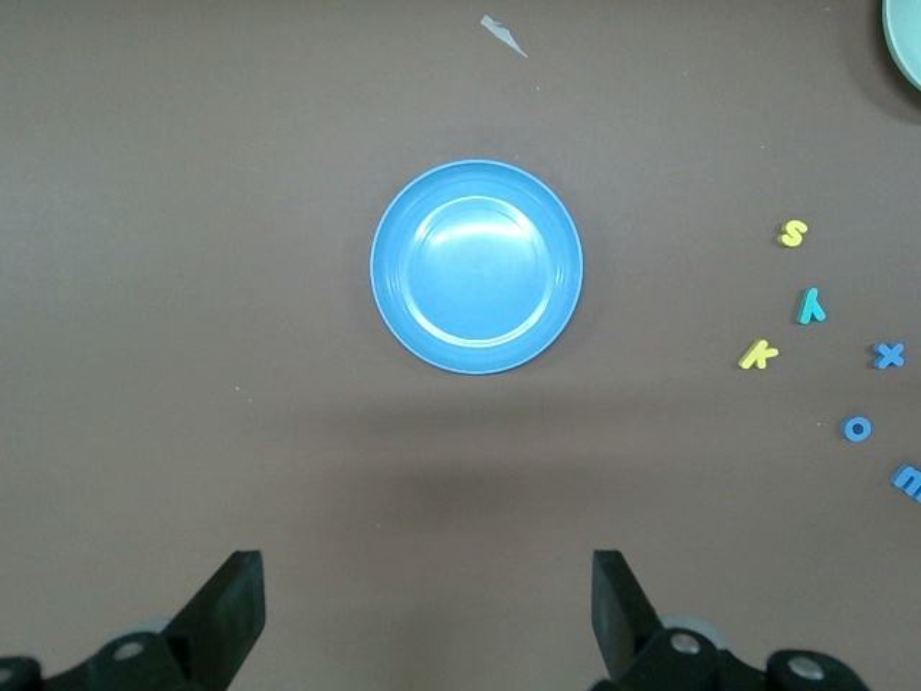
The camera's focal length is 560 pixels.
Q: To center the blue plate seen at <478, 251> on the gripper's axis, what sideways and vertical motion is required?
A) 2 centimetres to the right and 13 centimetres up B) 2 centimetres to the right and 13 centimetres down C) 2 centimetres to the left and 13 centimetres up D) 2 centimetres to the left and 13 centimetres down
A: A
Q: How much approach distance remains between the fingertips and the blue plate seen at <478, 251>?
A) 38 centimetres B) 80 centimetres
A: A
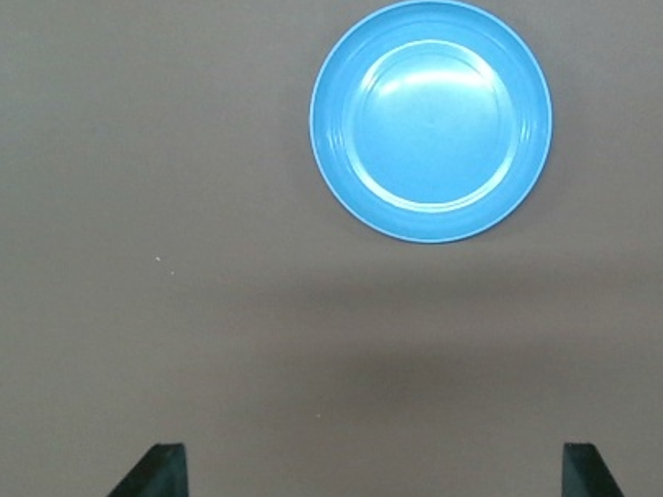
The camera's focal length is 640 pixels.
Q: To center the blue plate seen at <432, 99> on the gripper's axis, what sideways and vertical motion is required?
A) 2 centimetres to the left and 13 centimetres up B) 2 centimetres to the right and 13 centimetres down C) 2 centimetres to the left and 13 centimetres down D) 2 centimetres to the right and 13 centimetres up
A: D
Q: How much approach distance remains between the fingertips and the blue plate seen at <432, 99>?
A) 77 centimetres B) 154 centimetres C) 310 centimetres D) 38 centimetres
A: D
